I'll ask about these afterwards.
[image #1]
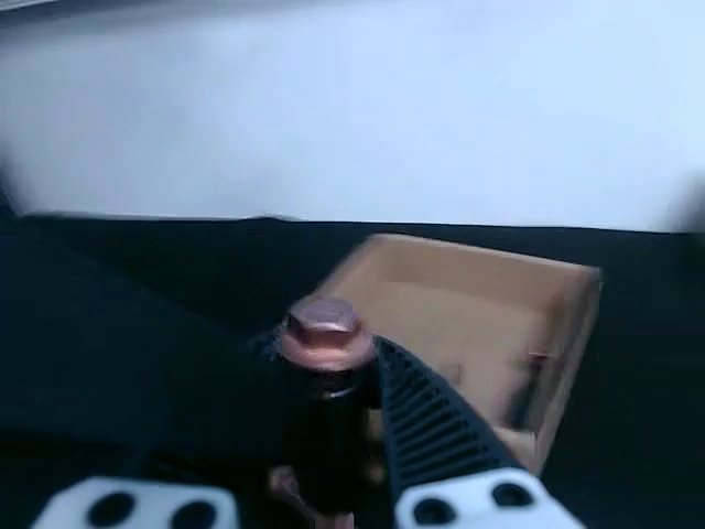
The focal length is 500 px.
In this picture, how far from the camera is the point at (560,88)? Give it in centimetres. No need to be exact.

The camera is 39 centimeters from the point at (560,88).

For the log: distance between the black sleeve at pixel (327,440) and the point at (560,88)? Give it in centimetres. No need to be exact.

Estimated: 37 centimeters.

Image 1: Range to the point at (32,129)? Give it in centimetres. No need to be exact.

I'd estimate 56 centimeters.

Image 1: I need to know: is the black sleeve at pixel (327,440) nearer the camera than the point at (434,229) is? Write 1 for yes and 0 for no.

1

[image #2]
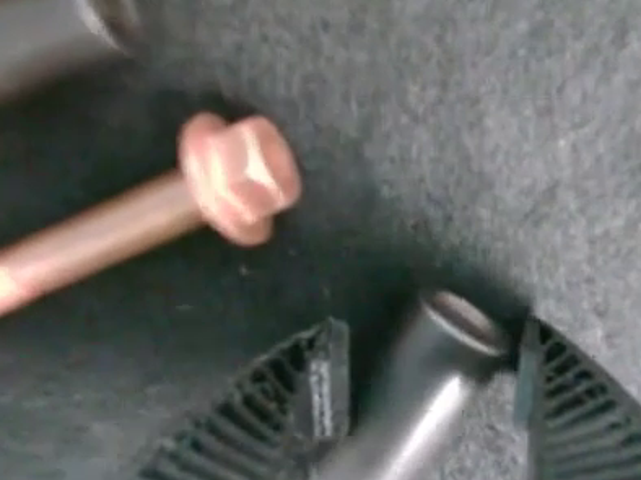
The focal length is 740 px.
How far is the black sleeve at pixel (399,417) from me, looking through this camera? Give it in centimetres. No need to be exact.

12 centimeters, roughly.

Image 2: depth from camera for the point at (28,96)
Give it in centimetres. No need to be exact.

I'd say 13 centimeters.

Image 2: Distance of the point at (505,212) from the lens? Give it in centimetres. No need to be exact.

It's 12 centimeters away.

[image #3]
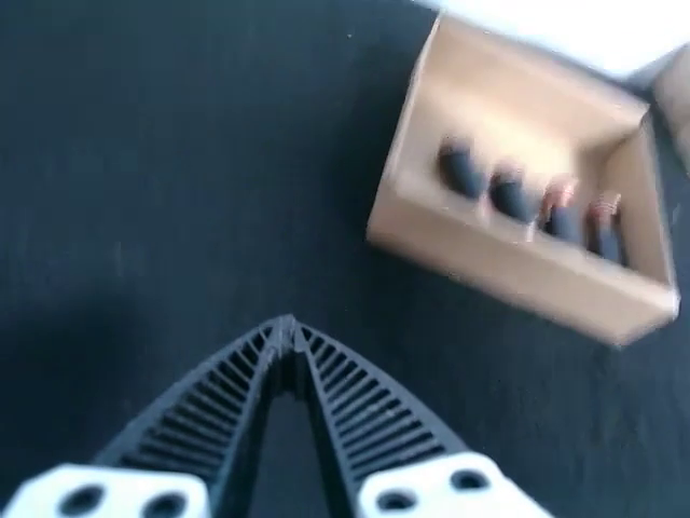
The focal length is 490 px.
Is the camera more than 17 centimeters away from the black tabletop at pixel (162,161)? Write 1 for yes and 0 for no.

1

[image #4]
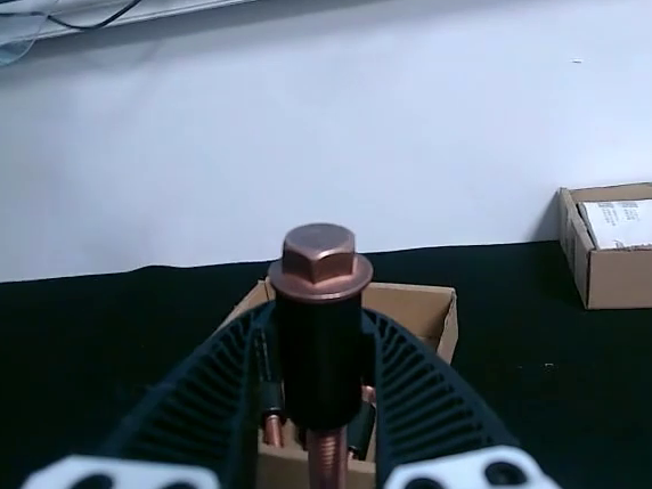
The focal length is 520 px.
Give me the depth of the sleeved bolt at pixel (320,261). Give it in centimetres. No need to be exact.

Approximately 11 centimeters.

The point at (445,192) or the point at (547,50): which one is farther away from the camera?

Farther: the point at (445,192)

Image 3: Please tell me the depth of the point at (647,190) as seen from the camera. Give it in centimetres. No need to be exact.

28 centimeters from the camera.

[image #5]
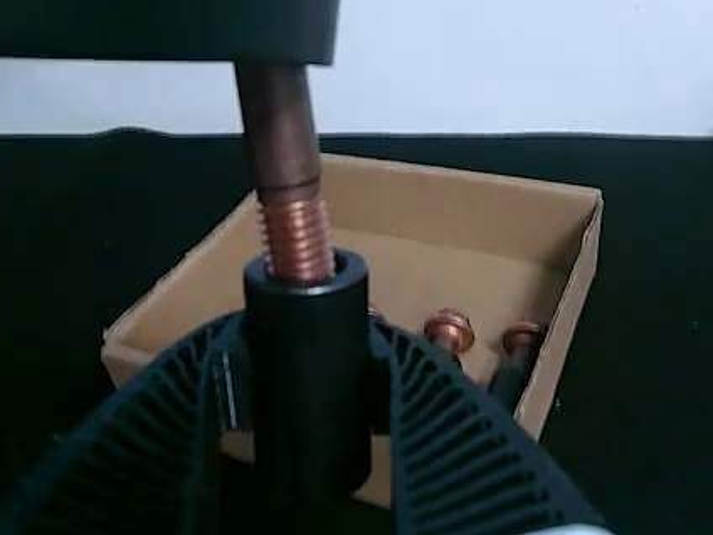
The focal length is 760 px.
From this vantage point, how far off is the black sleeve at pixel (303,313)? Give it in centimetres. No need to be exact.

The camera is 11 centimeters from the black sleeve at pixel (303,313).

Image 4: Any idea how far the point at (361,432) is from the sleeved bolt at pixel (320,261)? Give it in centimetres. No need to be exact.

21 centimeters or so.

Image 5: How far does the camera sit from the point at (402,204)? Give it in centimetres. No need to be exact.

Estimated at 37 centimeters.

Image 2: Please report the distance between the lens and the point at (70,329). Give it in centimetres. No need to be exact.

Approximately 14 centimeters.

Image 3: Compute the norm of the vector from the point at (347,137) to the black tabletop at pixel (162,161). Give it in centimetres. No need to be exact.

It comes to 10 centimeters.

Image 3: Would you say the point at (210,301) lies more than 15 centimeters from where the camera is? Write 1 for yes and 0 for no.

1

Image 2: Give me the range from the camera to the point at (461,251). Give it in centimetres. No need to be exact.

Around 12 centimeters.

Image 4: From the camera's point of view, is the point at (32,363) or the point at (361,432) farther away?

I'd go with the point at (32,363).

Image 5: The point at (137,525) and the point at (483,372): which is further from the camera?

My answer is the point at (483,372).

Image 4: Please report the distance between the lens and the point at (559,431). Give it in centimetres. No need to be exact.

Roughly 29 centimeters.

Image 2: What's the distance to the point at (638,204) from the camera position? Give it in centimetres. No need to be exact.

Roughly 11 centimeters from the viewpoint.

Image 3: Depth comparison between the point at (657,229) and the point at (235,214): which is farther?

The point at (657,229) is deeper.

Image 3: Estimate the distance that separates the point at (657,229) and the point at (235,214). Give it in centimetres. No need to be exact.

It's about 22 centimeters.

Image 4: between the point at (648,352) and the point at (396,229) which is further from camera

The point at (396,229), by depth.

